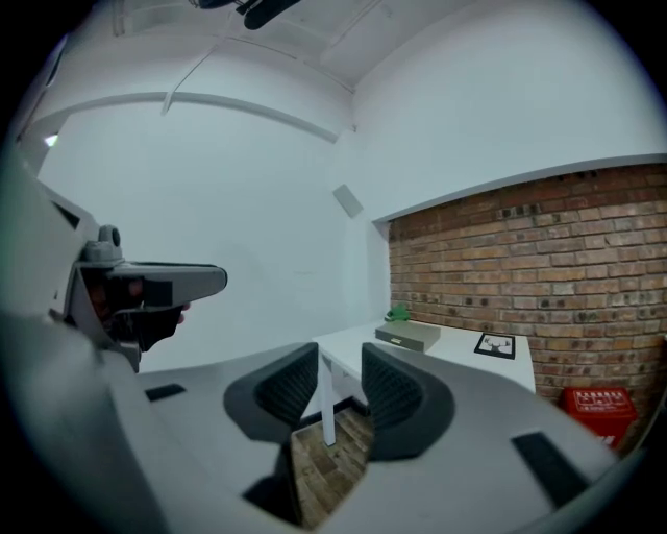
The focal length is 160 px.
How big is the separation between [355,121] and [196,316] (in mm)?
1878

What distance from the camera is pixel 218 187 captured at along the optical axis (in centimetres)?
66.4

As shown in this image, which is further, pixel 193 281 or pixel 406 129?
pixel 406 129

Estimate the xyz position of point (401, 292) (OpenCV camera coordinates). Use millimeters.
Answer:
(408, 187, 987)

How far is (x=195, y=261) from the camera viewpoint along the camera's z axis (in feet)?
1.943

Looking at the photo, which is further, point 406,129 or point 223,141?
point 406,129

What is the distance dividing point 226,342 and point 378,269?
0.982 meters

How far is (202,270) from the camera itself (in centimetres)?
10.7

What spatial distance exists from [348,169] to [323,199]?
271 millimetres

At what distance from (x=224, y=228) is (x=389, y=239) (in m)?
1.026

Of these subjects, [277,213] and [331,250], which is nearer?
[277,213]

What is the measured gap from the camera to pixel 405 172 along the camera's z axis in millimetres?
804

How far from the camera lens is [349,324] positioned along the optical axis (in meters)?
1.048

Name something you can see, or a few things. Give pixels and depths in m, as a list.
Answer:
- box (409, 335): 0.573 m

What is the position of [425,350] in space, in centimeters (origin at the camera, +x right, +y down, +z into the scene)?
(32.3, 32.7, 50.6)

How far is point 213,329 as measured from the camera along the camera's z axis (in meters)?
0.609

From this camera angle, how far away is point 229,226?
0.698 metres

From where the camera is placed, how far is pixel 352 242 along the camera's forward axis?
1.086 meters
